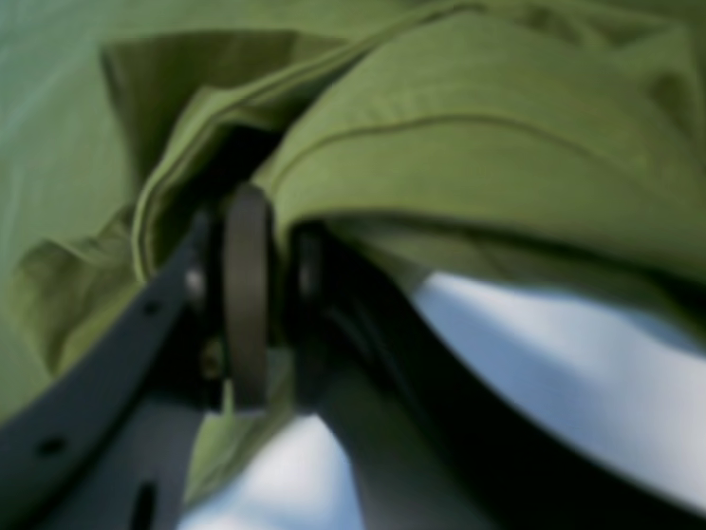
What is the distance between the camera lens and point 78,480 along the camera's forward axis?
1.95 inches

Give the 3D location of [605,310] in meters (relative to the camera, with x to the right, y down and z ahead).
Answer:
(0.064, 0.012, 0.147)

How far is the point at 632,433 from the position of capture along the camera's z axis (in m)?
0.14

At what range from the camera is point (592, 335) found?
0.487ft

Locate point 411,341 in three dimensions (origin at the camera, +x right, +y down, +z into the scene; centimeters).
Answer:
(0.8, 1.1, 7.7)

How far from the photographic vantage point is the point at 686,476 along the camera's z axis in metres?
0.14

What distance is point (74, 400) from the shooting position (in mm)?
60

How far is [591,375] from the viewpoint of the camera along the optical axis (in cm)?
14.7

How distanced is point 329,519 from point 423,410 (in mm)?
129

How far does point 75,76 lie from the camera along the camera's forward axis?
258 millimetres

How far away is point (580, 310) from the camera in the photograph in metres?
0.15

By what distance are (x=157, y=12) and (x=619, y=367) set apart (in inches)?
9.41

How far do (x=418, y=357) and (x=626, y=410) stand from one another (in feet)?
0.31

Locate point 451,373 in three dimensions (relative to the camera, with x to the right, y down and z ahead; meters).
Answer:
(0.012, 0.014, 0.071)

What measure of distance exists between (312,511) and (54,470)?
0.468 ft

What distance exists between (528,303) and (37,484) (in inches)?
5.31

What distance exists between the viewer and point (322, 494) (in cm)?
17.6
